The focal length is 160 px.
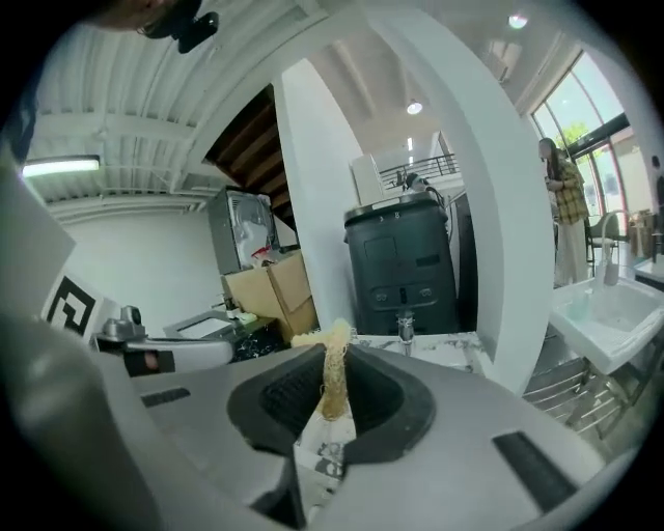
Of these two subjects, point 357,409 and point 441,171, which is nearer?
point 357,409

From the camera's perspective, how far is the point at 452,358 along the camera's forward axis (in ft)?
1.178

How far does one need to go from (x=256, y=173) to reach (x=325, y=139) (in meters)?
1.157

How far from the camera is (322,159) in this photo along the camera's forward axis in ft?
3.625

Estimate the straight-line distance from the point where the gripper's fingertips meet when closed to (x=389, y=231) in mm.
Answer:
725

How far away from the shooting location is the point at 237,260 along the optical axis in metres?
1.328

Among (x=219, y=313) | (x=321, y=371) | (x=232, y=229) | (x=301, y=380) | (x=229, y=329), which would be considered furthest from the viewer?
(x=232, y=229)

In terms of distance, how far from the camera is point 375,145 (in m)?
3.789

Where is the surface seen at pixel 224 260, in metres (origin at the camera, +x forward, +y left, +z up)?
(1.447, 1.133, 0.073)

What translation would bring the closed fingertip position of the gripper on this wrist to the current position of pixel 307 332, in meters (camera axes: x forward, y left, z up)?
(0.787, 0.147, -0.334)

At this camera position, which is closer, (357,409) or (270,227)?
(357,409)

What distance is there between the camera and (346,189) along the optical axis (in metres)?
1.473

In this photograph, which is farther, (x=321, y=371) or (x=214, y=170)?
(x=214, y=170)

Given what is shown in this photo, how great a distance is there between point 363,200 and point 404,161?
13.328 feet

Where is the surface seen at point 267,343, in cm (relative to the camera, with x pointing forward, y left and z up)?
(71.8, 33.6, -38.6)

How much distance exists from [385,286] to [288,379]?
78.0 cm

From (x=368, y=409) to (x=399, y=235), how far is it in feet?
2.461

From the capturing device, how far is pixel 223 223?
1348 mm

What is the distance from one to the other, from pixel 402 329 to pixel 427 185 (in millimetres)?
1800

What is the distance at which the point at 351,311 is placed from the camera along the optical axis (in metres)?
1.157

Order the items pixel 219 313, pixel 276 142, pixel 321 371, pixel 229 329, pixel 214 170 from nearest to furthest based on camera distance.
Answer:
pixel 321 371, pixel 229 329, pixel 219 313, pixel 276 142, pixel 214 170

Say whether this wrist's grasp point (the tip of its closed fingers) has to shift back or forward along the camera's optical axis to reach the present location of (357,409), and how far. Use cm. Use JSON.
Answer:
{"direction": "back", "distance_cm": 2.2}

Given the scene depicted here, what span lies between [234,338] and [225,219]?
4.006 feet

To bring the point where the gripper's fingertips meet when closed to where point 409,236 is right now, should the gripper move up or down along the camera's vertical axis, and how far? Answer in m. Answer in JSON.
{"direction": "up", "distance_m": 0.201}

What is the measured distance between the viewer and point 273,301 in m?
0.778

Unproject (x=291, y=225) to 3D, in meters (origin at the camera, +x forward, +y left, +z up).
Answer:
(2.774, 0.776, 0.776)

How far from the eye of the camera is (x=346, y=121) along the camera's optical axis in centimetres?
218.0
